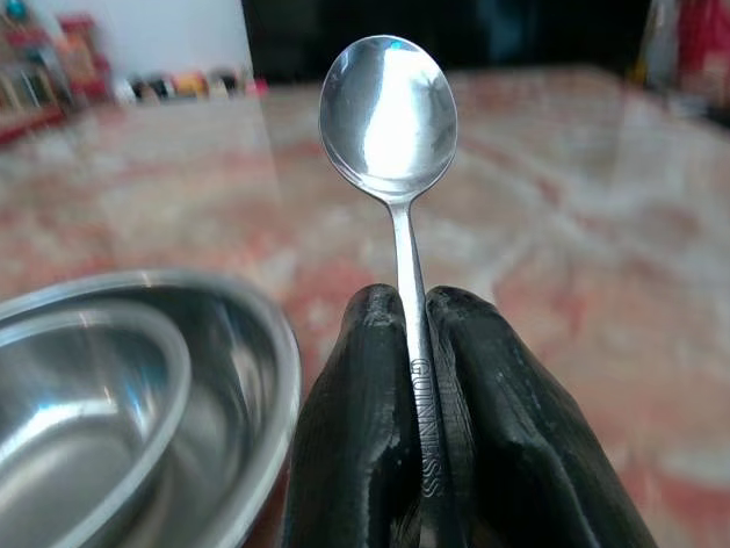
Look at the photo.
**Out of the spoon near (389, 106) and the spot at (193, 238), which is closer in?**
The spoon near (389, 106).

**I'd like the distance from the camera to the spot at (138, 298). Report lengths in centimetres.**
Approx. 20.6 centimeters.

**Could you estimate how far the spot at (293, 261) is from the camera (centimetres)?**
Approx. 30.9 centimeters.

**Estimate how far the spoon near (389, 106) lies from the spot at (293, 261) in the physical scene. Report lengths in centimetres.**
Approx. 18.6 centimeters.

